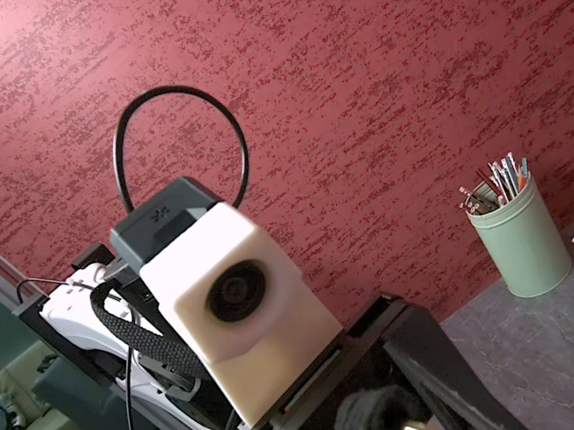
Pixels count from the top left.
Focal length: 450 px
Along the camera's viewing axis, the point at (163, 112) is 27.8 inches out.
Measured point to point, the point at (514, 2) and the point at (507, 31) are 1.5 inches apart.
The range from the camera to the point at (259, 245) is 5.1 inches.
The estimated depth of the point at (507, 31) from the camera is 26.2 inches.
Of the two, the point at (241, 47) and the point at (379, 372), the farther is the point at (241, 47).
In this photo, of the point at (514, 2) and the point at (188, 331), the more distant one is the point at (514, 2).
